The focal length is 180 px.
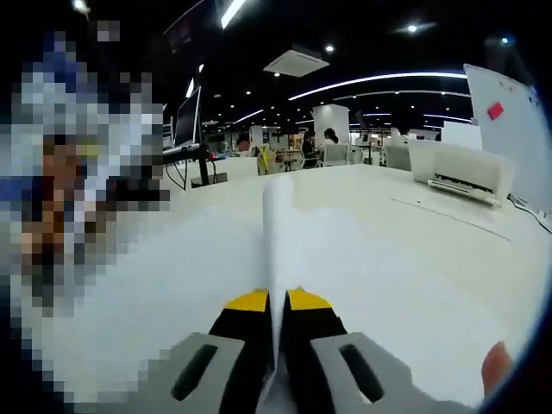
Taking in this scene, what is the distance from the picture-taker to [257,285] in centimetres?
13.7

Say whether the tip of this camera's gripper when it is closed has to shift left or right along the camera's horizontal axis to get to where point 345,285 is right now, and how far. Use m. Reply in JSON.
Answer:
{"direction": "right", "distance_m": 0.043}

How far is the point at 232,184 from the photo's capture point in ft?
1.787

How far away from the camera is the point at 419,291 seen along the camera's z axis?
100 millimetres

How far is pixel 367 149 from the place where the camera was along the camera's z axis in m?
3.250

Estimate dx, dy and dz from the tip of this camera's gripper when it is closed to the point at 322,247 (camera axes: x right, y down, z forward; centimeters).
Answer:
(3.6, -1.5, 5.6)

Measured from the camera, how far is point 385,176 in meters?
0.571

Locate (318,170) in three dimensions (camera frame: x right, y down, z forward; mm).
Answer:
(171, -161, 722)

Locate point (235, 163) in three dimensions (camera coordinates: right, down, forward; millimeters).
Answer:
(-463, -510, 1927)

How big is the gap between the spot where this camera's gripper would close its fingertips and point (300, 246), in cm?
6.6

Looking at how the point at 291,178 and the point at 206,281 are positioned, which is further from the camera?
the point at 291,178

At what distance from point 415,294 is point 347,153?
3070mm

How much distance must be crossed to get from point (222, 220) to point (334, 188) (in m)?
0.279

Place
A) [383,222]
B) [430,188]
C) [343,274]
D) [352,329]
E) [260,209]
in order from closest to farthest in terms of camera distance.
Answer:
1. [352,329]
2. [343,274]
3. [383,222]
4. [260,209]
5. [430,188]

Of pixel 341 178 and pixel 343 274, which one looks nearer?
pixel 343 274

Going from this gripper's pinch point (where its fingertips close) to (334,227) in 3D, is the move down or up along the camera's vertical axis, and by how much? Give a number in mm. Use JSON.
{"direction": "up", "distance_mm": 32}

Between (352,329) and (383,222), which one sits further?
(383,222)

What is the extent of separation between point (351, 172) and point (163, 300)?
2.344ft

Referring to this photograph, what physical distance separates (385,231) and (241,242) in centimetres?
18.1

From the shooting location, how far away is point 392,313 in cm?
9.1

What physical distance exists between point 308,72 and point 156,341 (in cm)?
408.2

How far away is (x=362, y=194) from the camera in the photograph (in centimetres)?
36.6

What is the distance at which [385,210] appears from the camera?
0.889 ft

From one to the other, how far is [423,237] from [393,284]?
4.25 inches

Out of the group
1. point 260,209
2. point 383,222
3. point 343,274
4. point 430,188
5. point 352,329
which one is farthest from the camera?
point 430,188

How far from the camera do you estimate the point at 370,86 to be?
3744 mm

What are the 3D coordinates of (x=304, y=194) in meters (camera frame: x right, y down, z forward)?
(0.058, -0.032, 0.385)
